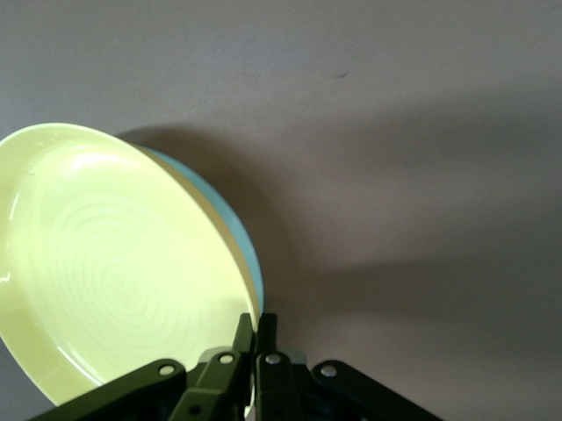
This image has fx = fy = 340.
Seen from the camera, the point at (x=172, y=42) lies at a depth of 17.6 centimetres.
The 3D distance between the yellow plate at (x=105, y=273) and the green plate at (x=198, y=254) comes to 6.9 centimetres.
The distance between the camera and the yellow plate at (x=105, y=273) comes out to 19.8 centimetres.
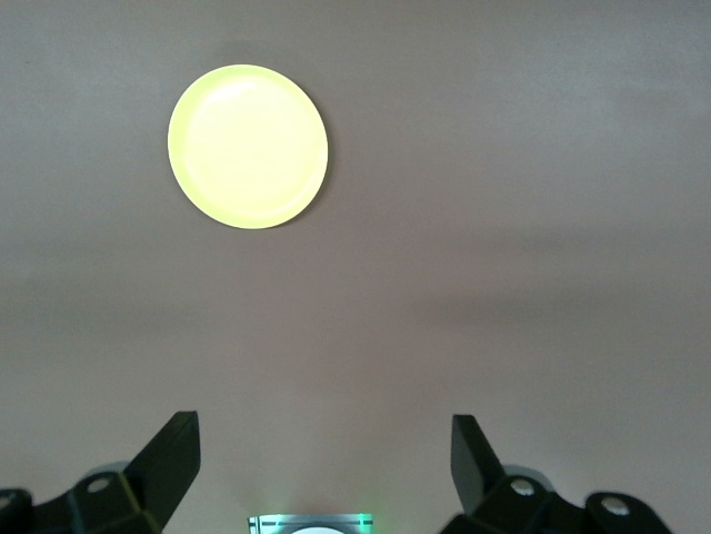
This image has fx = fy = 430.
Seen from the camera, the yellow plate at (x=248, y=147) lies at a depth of 50.9 centimetres.
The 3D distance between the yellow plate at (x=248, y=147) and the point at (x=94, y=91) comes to 18.4 centimetres.
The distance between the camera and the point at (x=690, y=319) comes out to 58.9 centimetres.
